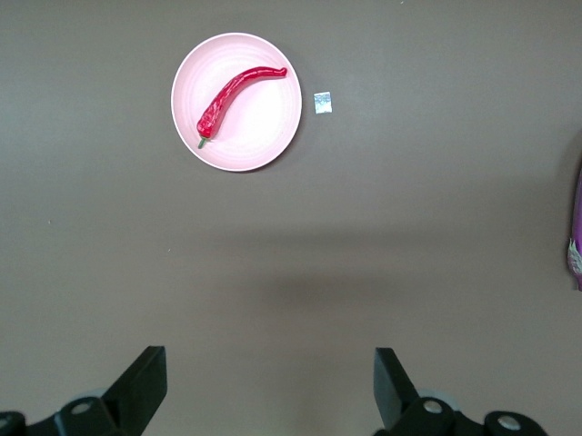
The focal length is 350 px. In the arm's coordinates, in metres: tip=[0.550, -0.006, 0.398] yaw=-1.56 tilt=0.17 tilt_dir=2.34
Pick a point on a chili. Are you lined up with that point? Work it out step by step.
Chili: pixel (209, 123)
Spot straight below the gripper: (318, 209)
Gap right in the image ≈ -0.161 m
Gap up in the image ≈ 0.136 m
Image right, in the arm's axes = (cos(yaw), sin(yaw)) = (cos(-1.56), sin(-1.56)) = (0.011, -1.000)
Image up, in the arm's axes = (-sin(yaw), cos(yaw)) = (1.000, 0.011)
Move = gap right * image right + gap up * image up = -0.161 * (0.011, -1.000) + 0.136 * (1.000, 0.011) = (0.134, 0.162) m
Target = tip + move = (0.550, -0.006) + (0.134, 0.162) = (0.684, 0.156) m
Length of the move = sqrt(0.134^2 + 0.162^2) = 0.210 m
Lined up (within 0.02 m)? 0.210 >= 0.02, so no
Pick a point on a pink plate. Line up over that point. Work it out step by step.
Pink plate: pixel (259, 124)
Spot straight below the gripper: (318, 209)
Gap right in the image ≈ -0.089 m
Gap up in the image ≈ 0.132 m
Image right, in the arm's axes = (cos(yaw), sin(yaw)) = (cos(-1.56), sin(-1.56)) = (0.011, -1.000)
Image up, in the arm's axes = (-sin(yaw), cos(yaw)) = (1.000, 0.011)
Move = gap right * image right + gap up * image up = -0.089 * (0.011, -1.000) + 0.132 * (1.000, 0.011) = (0.131, 0.090) m
Target = tip + move = (0.550, -0.006) + (0.131, 0.090) = (0.681, 0.084) m
Length of the move = sqrt(0.131^2 + 0.090^2) = 0.159 m
Lined up to begin with (within 0.02 m)? 0.159 >= 0.02, so no
